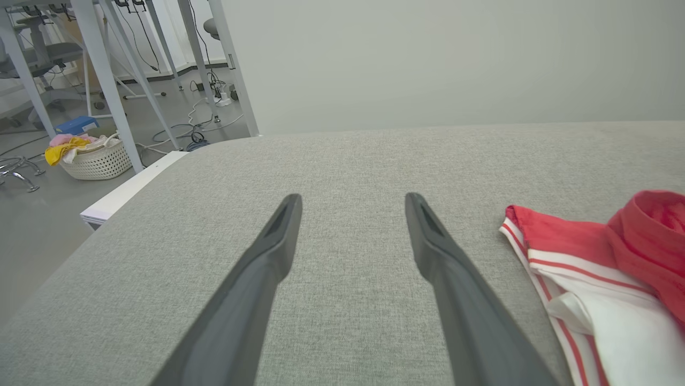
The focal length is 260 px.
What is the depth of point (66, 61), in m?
1.884
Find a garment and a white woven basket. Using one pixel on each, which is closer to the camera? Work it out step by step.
Garment: at (619, 334), depth: about 13.5 cm
White woven basket: at (100, 162), depth: about 106.9 cm
Depths: 13.5 < 106.9
Answer: garment
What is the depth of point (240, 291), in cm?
6.4
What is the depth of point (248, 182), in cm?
33.6
